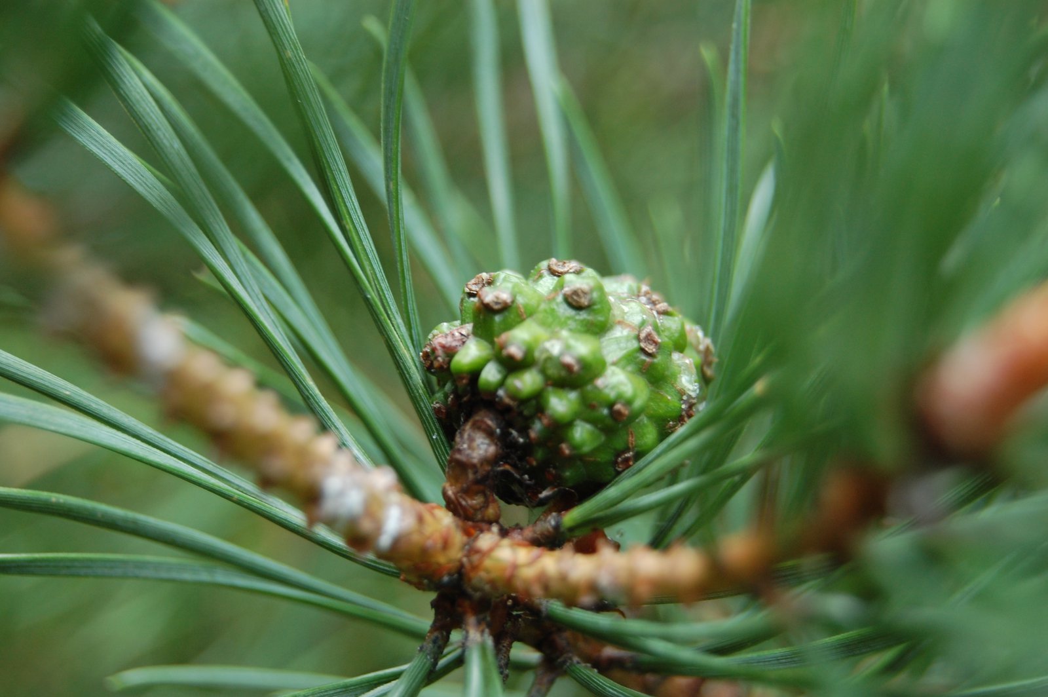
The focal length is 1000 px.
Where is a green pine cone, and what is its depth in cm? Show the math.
Pixel: (568, 372)
Opposite edges: (424, 359), (707, 382)
Span in the image = √((707 − 424)² + (382 − 359)²) = 284 px
Actual span ≈ 2.7 cm
Distance from the camera = focal length × actual span ÷ span in the image = 1000 × 2.7 ÷ 284 = 9.5 cm
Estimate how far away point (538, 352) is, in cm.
9.1
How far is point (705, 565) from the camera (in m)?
0.072
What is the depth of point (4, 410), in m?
0.079
